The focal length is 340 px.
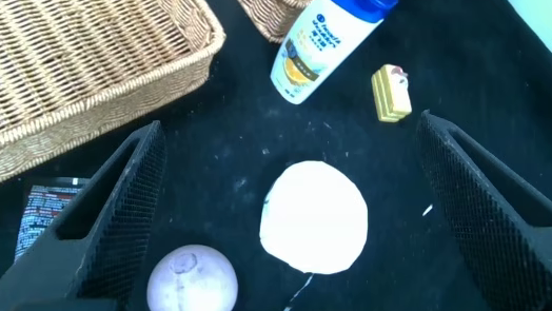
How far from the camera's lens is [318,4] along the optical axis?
11.46 inches

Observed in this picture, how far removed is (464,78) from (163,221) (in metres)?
0.485

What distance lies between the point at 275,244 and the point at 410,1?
454 mm

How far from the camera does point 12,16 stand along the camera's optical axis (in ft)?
0.977

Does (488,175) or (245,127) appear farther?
(245,127)

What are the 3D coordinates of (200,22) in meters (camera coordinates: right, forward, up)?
(-0.072, 0.316, 0.127)

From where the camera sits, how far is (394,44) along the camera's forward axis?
493 millimetres

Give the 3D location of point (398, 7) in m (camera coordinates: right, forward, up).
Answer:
(0.191, 0.526, 0.230)

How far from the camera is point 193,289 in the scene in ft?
0.808

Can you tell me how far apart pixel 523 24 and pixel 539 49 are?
5.5cm

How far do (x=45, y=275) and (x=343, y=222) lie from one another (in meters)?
0.286

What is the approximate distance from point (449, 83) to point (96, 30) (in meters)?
0.476

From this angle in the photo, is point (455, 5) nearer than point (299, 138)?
No

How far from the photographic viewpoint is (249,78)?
0.383m

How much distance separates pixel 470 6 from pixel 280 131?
47.2cm

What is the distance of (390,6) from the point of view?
0.867ft

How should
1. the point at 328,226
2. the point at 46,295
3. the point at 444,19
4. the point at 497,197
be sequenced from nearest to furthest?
the point at 46,295, the point at 497,197, the point at 328,226, the point at 444,19

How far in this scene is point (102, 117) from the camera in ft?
0.911

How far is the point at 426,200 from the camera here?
0.423 meters

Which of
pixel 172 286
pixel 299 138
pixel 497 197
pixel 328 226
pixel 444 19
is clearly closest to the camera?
pixel 497 197

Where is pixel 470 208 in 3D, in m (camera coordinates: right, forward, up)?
(0.052, 0.093, -0.014)

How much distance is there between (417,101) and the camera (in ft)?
1.558
